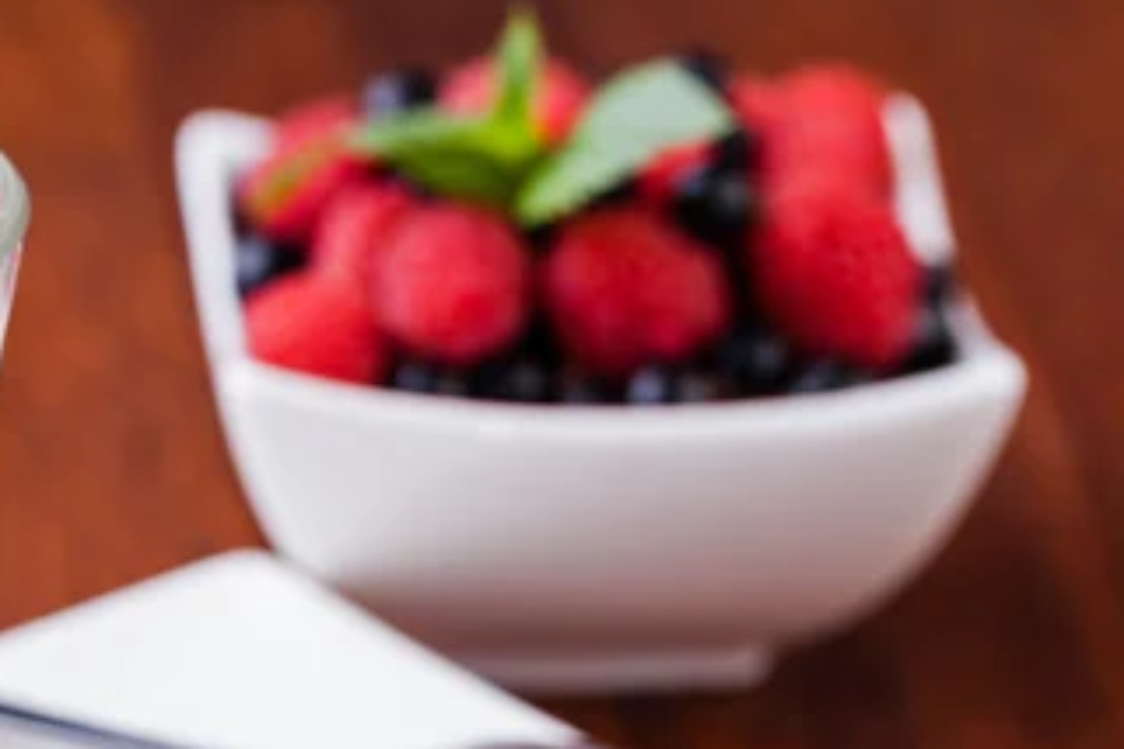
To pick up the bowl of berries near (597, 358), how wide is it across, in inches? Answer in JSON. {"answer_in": 3.9}
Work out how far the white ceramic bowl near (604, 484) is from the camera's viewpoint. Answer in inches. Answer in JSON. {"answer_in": 21.4}
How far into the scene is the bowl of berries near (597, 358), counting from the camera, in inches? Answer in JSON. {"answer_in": 22.0}
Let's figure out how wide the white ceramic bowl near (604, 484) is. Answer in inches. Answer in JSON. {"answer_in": 3.4}
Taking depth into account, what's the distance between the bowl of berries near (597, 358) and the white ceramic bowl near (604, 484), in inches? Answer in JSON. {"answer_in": 0.9}
